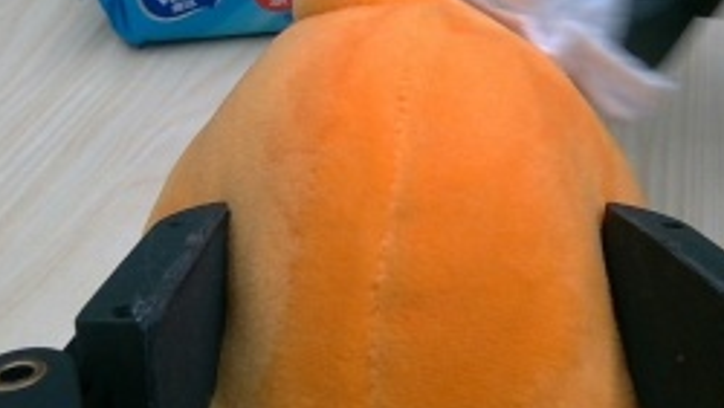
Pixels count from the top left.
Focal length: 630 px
Query: How far does point (x=632, y=154) lie from the point of view of this shot? A rough figure will do. Reply in plain English.
Result: The estimated depth of point (x=632, y=154) from the camera is 10 in.
Query: What's the depth of point (x=456, y=36) in this frame? A rough figure will do. Reply in plain English.
Result: The distance from the camera to point (x=456, y=36) comes out to 4 in.
Query: is point (x=519, y=334) nearer to camera compared to point (x=114, y=206)
Result: yes
